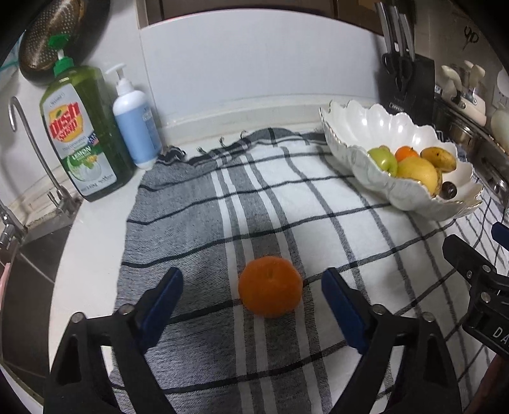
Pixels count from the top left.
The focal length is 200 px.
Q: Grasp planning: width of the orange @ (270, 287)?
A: I'd say 46 mm.
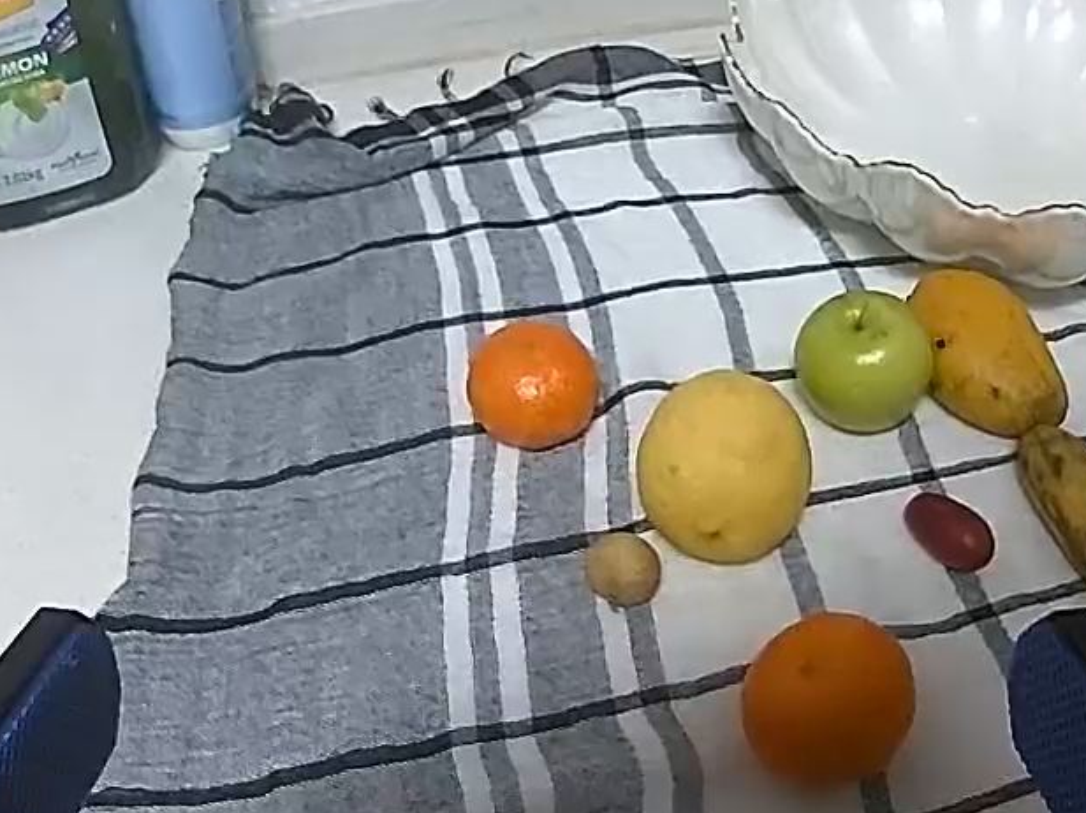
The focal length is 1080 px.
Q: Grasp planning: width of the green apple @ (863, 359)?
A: I'd say 49 mm.
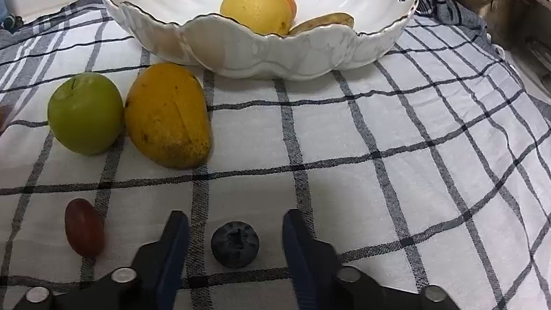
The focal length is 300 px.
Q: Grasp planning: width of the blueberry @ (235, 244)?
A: I'd say 21 mm.
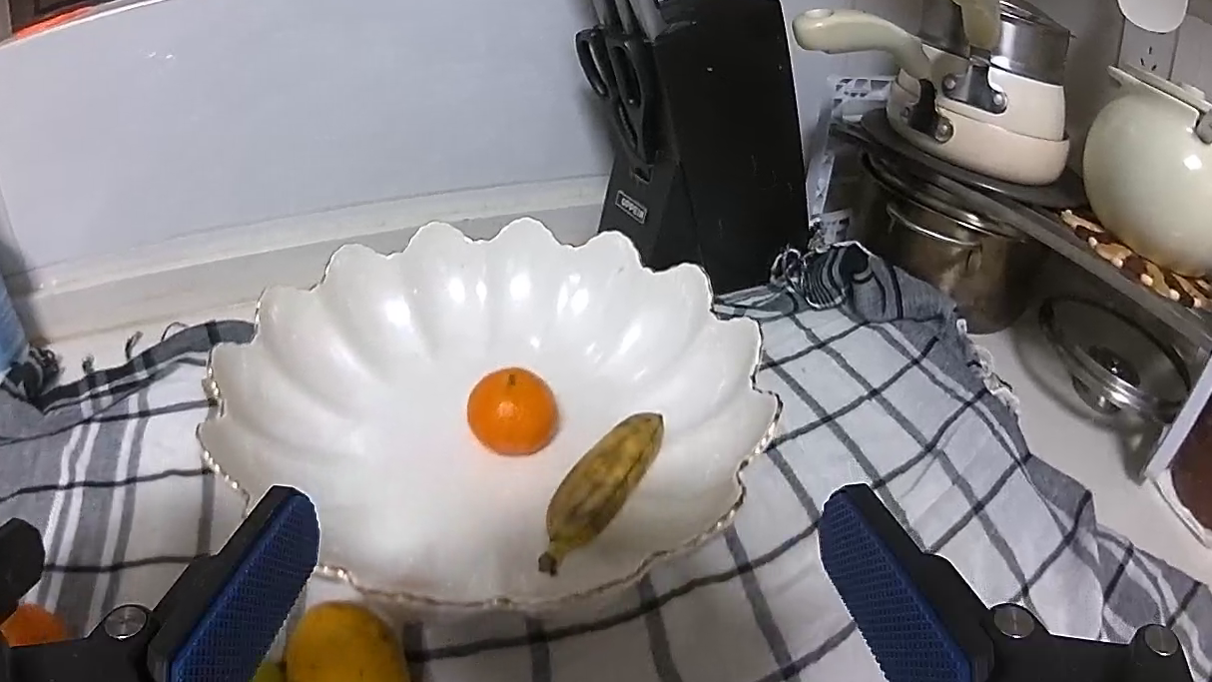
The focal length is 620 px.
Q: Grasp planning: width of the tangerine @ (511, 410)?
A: I'd say 47 mm.
